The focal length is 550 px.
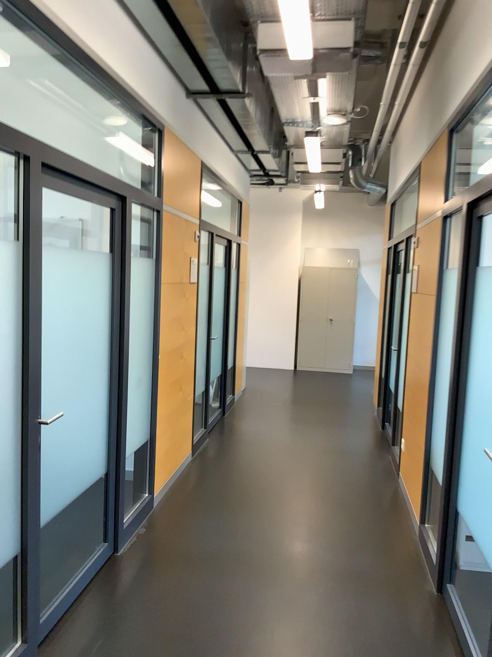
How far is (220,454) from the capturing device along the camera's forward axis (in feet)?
16.4

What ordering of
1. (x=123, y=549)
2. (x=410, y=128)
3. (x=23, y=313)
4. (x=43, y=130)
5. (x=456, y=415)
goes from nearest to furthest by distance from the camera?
(x=23, y=313)
(x=456, y=415)
(x=123, y=549)
(x=43, y=130)
(x=410, y=128)

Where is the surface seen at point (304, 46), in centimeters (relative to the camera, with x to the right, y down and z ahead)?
(33, -149, 296)

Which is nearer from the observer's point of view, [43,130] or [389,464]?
[43,130]

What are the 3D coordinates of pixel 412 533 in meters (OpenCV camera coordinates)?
(1.08, 1.37, 3.52)

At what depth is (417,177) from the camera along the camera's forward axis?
423cm

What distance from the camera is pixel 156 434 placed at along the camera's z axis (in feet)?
12.6

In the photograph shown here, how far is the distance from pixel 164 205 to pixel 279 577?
2.62 meters

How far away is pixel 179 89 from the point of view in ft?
13.2

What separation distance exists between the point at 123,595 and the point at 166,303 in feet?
6.62

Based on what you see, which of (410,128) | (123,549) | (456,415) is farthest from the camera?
(410,128)

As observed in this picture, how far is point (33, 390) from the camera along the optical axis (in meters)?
2.17

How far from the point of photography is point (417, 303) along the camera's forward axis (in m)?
3.88

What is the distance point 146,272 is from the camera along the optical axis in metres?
3.59

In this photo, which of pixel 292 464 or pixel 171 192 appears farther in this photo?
pixel 292 464

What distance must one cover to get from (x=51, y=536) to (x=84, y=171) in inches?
79.4

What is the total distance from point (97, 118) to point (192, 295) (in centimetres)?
157

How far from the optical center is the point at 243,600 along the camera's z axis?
275 centimetres

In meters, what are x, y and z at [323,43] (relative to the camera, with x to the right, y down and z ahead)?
(0.46, -1.65, 3.25)

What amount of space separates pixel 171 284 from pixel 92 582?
6.95 feet

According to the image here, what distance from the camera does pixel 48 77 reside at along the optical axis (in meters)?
4.04

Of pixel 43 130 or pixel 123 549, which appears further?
pixel 43 130

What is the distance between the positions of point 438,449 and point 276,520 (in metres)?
1.30
